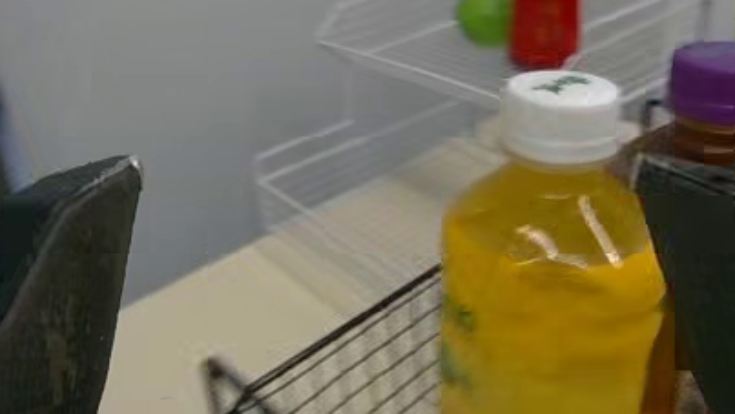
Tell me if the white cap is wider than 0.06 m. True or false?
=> False.
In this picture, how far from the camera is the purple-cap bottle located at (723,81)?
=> 0.194 m or so.
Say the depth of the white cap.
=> Its depth is about 0.176 m.
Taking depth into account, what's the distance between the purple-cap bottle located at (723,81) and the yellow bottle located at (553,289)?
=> 0.075 m
